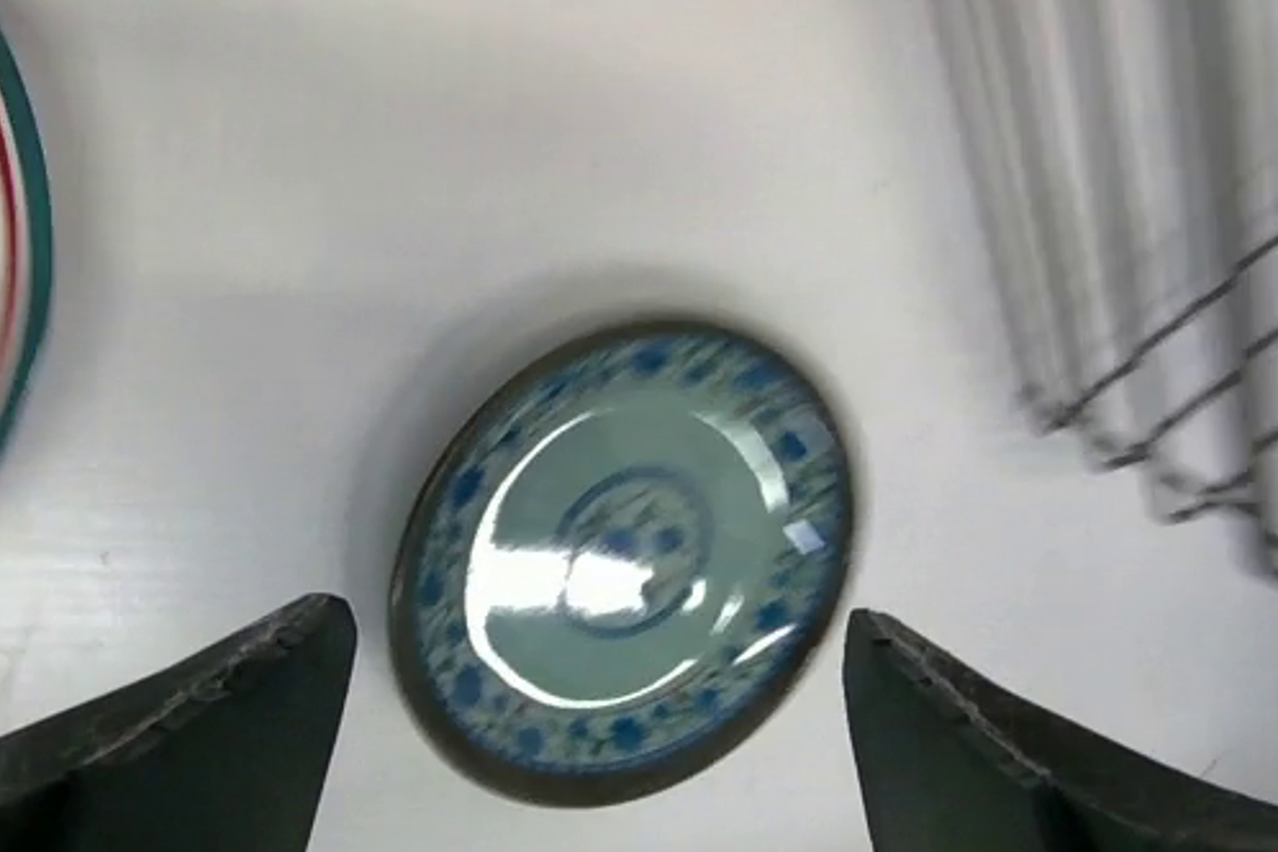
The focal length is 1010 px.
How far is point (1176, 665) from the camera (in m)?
0.473
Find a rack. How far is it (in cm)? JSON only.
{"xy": [1199, 91], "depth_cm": 34.2}
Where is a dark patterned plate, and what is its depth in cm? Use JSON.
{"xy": [622, 565], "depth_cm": 29.7}
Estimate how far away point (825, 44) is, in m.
0.270
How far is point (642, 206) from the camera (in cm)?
26.1
